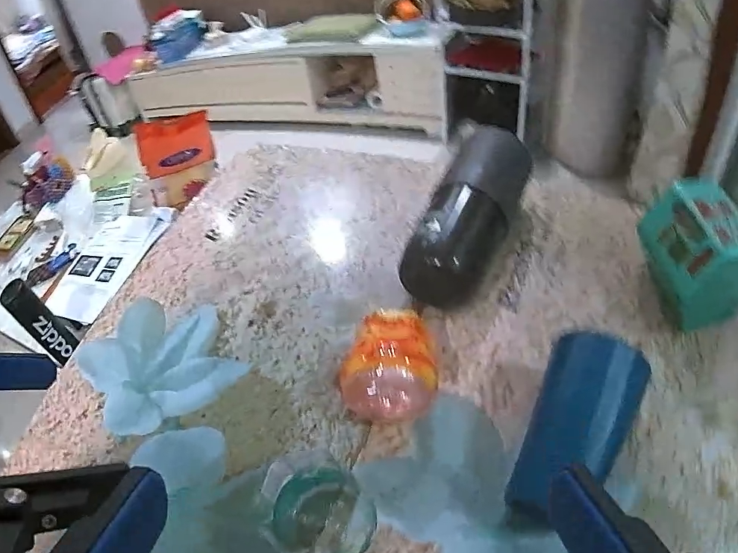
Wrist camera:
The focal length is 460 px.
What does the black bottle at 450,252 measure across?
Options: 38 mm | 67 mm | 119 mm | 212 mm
67 mm
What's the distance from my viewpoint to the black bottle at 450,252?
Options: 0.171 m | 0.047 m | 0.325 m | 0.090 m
0.325 m
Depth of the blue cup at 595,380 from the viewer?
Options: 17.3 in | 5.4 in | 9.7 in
9.7 in
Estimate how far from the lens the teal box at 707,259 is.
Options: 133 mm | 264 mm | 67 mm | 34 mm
264 mm
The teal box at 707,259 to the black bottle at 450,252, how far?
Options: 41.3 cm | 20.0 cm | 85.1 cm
20.0 cm
